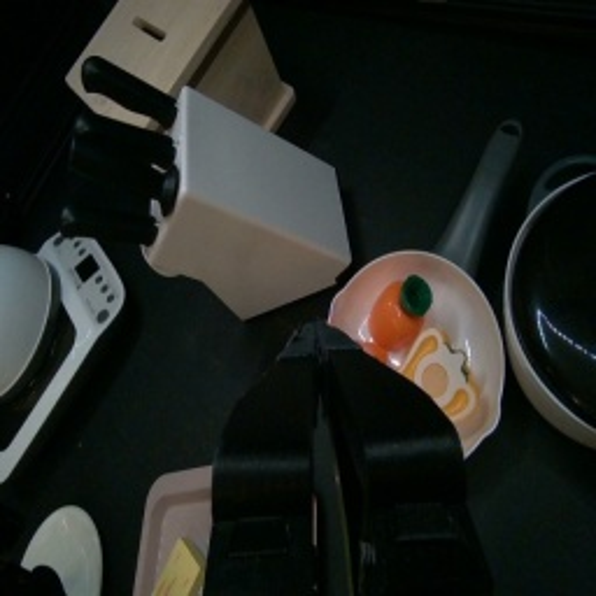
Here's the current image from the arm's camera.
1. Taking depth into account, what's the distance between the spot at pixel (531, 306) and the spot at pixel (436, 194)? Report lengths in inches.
Close to 5.0in.
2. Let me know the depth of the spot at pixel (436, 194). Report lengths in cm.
Around 35.1cm.
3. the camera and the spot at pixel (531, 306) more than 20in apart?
no
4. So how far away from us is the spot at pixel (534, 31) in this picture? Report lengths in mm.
The camera is 360mm from the spot at pixel (534, 31).
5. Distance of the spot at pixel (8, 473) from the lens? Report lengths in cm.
The spot at pixel (8, 473) sits about 42.5cm away.
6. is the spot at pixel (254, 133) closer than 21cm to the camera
no
